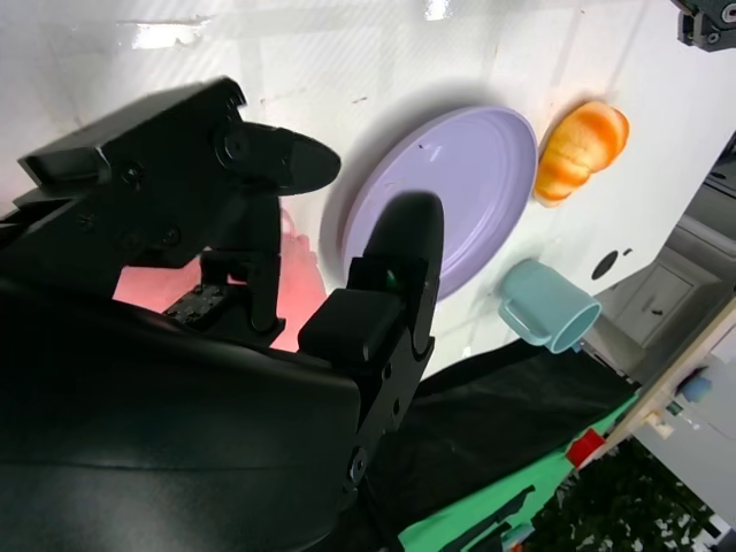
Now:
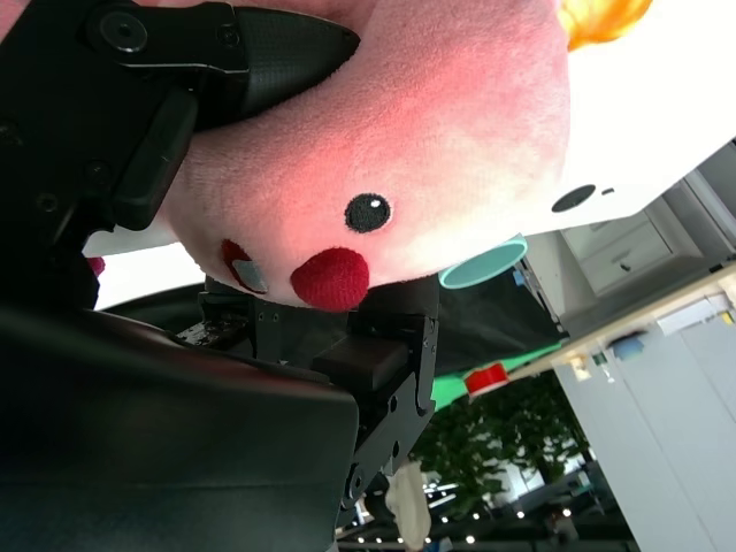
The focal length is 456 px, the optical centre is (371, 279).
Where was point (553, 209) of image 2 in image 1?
[593, 277]
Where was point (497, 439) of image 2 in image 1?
[605, 539]
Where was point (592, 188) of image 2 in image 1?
[616, 252]
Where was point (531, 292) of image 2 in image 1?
[590, 356]
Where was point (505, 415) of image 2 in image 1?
[603, 508]
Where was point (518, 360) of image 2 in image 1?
[607, 421]
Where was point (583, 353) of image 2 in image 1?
[655, 408]
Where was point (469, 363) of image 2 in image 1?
[566, 436]
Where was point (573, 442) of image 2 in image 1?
[688, 517]
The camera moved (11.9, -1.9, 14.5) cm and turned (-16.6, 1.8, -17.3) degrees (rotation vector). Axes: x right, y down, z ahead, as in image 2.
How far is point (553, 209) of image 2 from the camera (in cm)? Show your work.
Match in image 1: (593, 277)
Lens distortion: small
Without the rotation = (593, 277) rotated by (16.6, -1.8, 17.3) degrees = (591, 210)
Shift in x = 591 - 553 = 38 px
Pixels from centre = 591 - 371 = 220 px
Depth = (focal length * move right - pixels from centre * move ahead) / shift = (456 * 11.9 - 220 * 14.5) / 38 = (5426.4 - 3190) / 38 = 2236.4 / 38 = 58.9 cm
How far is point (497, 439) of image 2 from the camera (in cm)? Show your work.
Match in image 1: (605, 539)
Lens distortion: small
Without the rotation = (605, 539) rotated by (16.6, -1.8, 17.3) degrees = (503, 430)
Shift in y = 430 - 439 = -9 px, too small to triangulate
Estimated depth ≈ 456.7 cm
